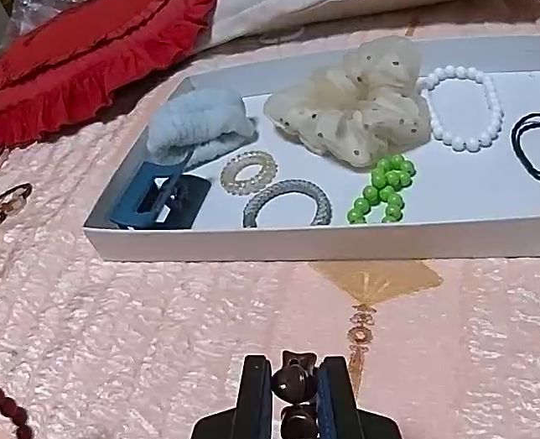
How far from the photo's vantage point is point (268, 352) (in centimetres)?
26.5

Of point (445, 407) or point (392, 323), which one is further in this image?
point (392, 323)

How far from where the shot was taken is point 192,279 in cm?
32.5

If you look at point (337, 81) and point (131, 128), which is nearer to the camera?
point (337, 81)

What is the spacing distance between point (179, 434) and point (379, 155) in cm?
21.2

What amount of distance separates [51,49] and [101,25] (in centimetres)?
6.7

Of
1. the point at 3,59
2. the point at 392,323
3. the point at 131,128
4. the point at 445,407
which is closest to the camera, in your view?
the point at 445,407

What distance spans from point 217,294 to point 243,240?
0.04m

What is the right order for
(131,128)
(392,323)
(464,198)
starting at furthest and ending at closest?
(131,128)
(464,198)
(392,323)

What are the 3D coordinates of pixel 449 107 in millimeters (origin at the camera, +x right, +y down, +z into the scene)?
(136, -87, 373)

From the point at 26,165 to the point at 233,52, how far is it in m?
0.27

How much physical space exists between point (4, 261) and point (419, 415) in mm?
362

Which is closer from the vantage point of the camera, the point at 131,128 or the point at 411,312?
the point at 411,312

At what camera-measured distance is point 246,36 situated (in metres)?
0.59

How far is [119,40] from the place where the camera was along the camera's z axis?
1.748 feet

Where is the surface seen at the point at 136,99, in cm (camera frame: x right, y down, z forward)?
(-14.6, -13.2, 54.3)

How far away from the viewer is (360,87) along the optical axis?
0.37 meters

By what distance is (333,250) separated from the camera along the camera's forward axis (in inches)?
11.38

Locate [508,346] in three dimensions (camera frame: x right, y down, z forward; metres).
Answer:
(0.114, 0.060, 0.223)

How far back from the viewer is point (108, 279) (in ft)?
1.15

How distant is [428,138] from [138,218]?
0.681 feet

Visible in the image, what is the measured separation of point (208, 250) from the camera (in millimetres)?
319

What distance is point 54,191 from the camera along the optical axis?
1.528 ft
